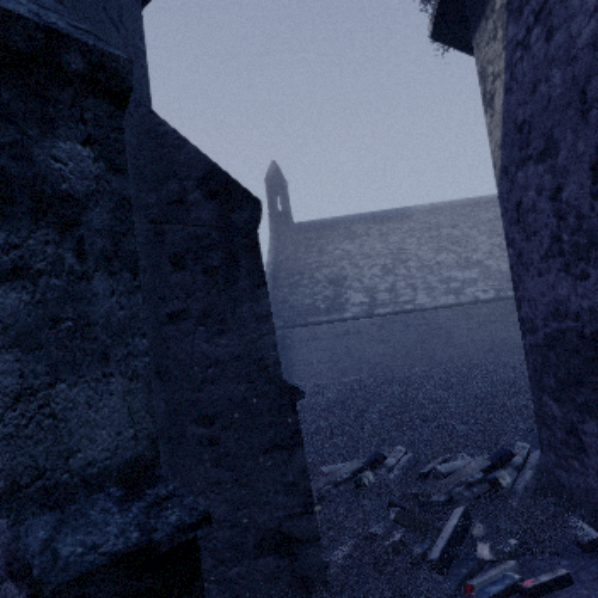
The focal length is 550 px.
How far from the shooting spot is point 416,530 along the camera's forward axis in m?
6.33

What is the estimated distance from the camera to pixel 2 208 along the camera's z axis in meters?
1.87

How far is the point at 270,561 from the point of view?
16.8ft

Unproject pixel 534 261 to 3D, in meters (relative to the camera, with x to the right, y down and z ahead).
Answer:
(2.93, -0.48, 6.67)

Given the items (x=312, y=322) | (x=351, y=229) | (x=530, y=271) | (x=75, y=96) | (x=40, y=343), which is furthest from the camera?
(x=351, y=229)

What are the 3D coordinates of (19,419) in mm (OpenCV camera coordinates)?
(-893, 382, 1797)

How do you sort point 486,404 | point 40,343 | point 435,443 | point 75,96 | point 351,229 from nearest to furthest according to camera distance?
point 40,343 < point 75,96 < point 435,443 < point 486,404 < point 351,229

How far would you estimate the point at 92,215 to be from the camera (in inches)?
84.9

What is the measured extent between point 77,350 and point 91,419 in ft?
0.84

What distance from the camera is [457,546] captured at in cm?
605

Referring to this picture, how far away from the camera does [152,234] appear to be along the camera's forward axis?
16.7 feet

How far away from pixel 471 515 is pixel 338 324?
20.1 metres

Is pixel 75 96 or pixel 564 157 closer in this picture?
pixel 75 96

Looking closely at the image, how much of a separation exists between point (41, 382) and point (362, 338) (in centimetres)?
2538

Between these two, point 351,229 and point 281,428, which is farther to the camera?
point 351,229

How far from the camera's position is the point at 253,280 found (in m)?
5.25

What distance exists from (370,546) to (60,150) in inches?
200

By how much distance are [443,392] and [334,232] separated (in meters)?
17.6

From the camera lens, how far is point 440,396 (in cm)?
1546

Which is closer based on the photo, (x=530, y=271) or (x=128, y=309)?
(x=128, y=309)

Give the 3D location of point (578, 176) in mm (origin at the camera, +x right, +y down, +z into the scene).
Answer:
(2659, -1173, 5049)

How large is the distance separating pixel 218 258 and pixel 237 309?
518 mm

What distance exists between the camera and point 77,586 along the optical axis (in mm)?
1667
